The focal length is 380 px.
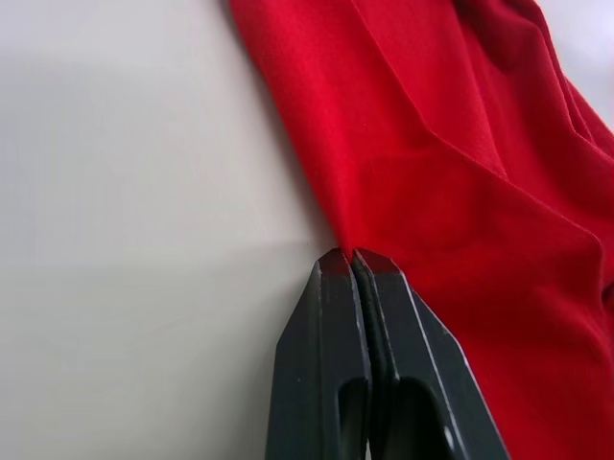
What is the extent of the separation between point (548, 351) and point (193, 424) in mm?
86

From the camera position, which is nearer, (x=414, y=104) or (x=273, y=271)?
(x=273, y=271)

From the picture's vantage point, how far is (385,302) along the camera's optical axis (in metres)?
0.068

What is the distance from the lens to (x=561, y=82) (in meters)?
0.179

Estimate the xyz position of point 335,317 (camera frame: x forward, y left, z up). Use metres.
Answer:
(0.065, -0.005, -0.015)

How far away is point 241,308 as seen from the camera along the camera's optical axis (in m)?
0.090

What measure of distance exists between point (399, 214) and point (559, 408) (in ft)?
0.198

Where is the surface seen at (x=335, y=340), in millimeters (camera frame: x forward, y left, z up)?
(61, -5, -18)

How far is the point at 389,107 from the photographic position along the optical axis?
123 millimetres

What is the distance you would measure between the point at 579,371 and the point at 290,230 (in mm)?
80

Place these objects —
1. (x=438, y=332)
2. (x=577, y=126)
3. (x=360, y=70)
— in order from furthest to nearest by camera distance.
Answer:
1. (x=577, y=126)
2. (x=360, y=70)
3. (x=438, y=332)

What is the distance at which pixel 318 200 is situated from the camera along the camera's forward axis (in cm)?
10.4

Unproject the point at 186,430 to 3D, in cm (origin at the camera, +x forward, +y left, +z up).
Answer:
(7.5, 2.4, -4.0)

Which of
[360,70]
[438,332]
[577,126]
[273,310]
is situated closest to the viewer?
[438,332]

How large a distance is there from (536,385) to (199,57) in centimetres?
12.9

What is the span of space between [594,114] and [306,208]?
0.166 metres

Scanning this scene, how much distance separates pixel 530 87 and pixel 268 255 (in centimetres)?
15.3

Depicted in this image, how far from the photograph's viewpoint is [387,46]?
14.0 centimetres

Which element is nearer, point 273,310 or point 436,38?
point 273,310

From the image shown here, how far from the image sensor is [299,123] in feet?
0.343

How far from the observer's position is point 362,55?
12.9 cm

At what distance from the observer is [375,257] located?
0.082 metres
